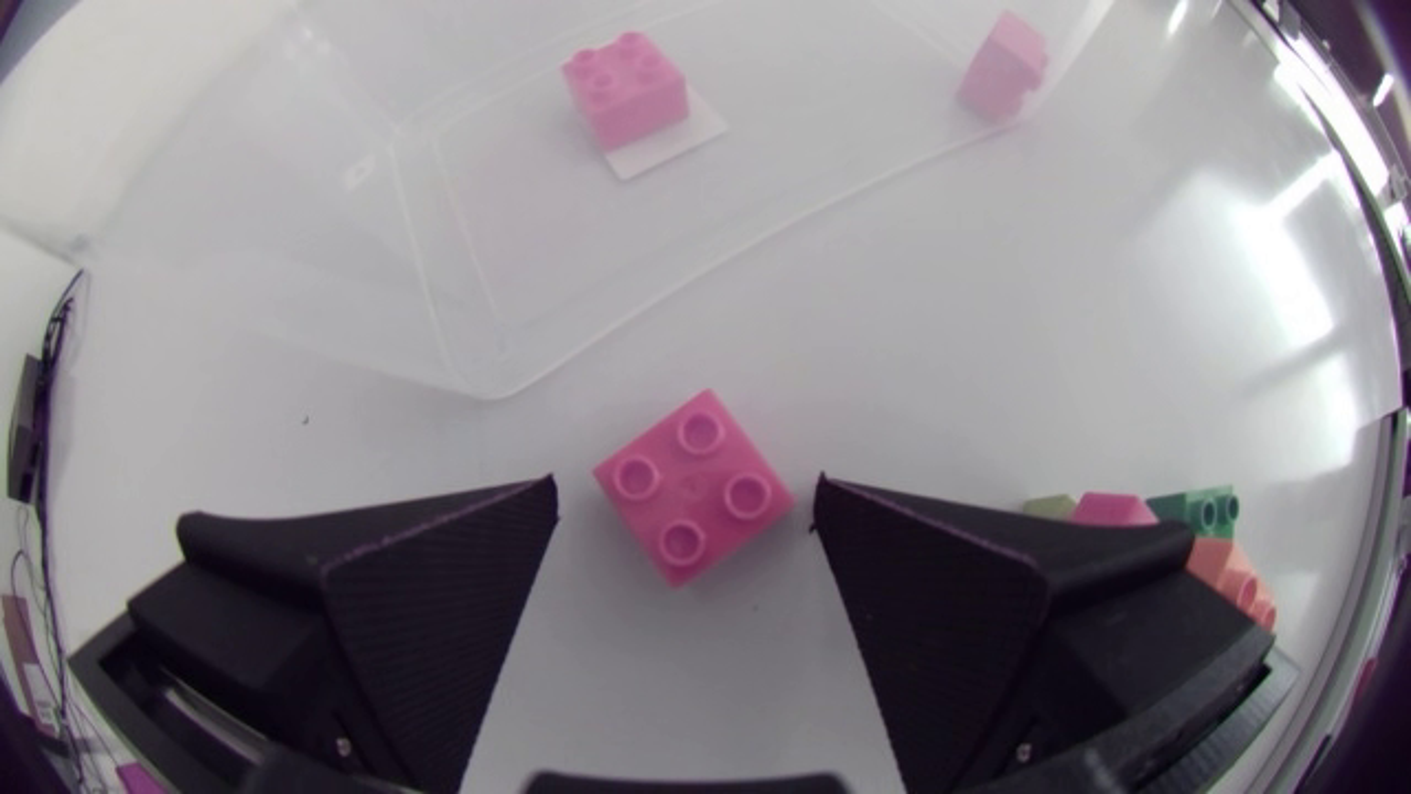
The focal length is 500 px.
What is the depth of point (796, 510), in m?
0.113
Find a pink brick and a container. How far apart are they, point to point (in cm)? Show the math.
Pink brick: pixel (693, 479), depth ≈ 9.8 cm
Container: pixel (442, 221), depth ≈ 15.3 cm
Offset in the image plane ≈ 11.1 cm
Depth offset = 15.3 − 9.8 = 5.5 cm
Straight-line distance = √(offset in the image plane² + depth offset²) = √(11.1² + 5.5²) = 12.4 cm
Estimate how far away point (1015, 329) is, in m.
0.120
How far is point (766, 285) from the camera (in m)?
0.132
